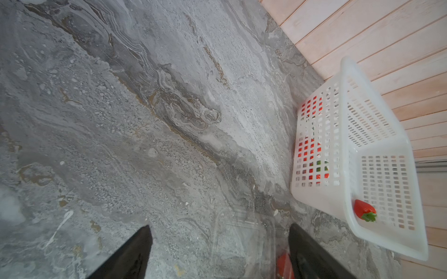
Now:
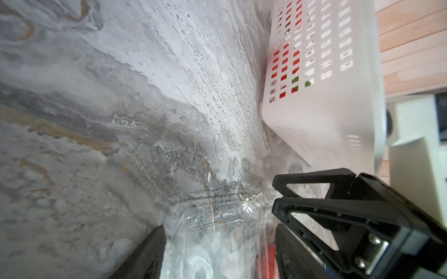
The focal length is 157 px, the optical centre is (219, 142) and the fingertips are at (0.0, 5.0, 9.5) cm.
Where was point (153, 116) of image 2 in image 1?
[232, 153]
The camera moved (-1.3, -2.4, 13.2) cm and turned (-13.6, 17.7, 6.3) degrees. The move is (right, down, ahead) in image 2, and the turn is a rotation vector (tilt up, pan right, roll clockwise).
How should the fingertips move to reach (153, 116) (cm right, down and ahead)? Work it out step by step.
Match in image 1: (232, 153)
Lens distortion: small
With the camera's turn undone = (232, 153) rotated by (13.6, -17.7, -6.3) degrees = (182, 116)
Shift in x = 182 − 153 = 29 px
Pixels from centre = 182 − 219 = -37 px
Depth = (focal length × move right − pixels from centre × move ahead) ÷ shift = (157 × (-1.3) − (-37) × 13.2) ÷ 29 = (-204.1 − (-488.4)) ÷ 29 = 284.3 ÷ 29 = 9.8 cm
Right of the camera = (x − centre x) × depth ÷ focal length = (153 − 219) × 9.8 ÷ 157 = -4.1 cm
Down from the camera = (y − centre y) × depth ÷ focal length = (116 − 142) × 9.8 ÷ 157 = -1.6 cm
Offset = (right, down, depth) − fingertips = (-4.1, -1.6, 9.8) − (0.0, 5.0, 9.5) = (-4.1, -6.6, 0.3) cm
Would closing now pinch that exact spot? no
